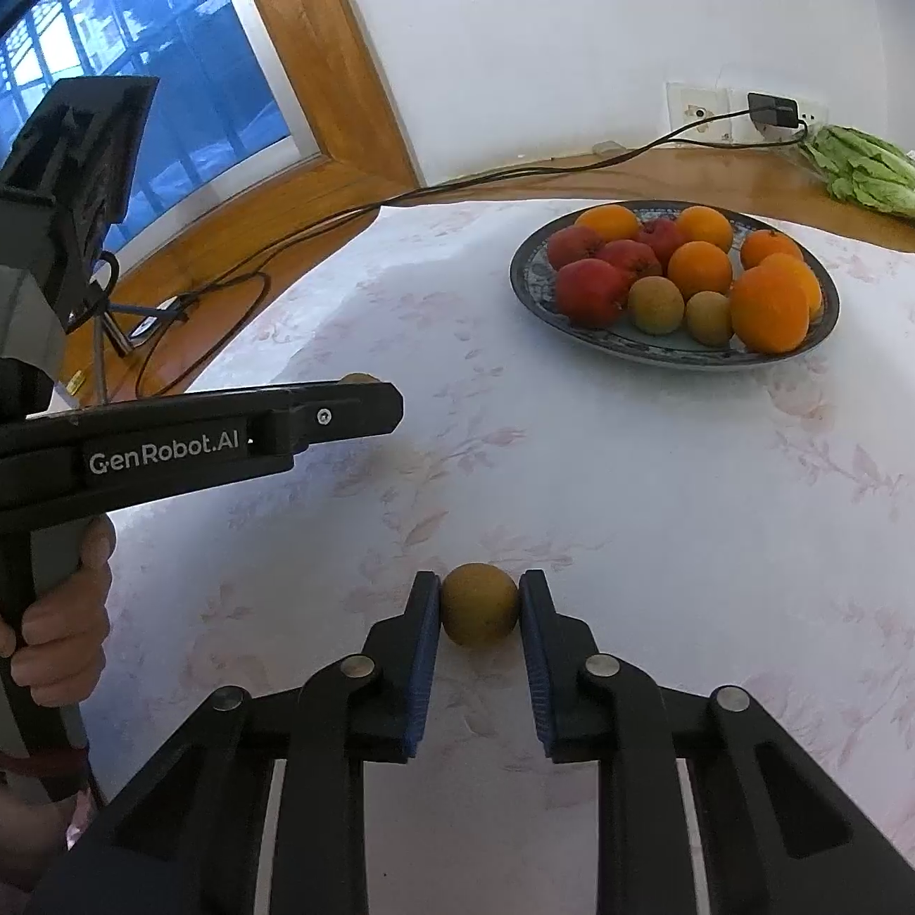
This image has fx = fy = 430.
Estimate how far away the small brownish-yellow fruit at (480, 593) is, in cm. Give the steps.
Physical span ≈ 2.3 cm
Edges: (480, 563), (480, 646)
Span in pixels = 646 − 563 = 83 px
Depth = focal length × physical span / span in pixels = 430 × 2.3 / 83 = 11.9 cm
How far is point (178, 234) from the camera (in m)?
0.463
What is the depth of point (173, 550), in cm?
18.4
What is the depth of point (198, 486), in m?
0.073
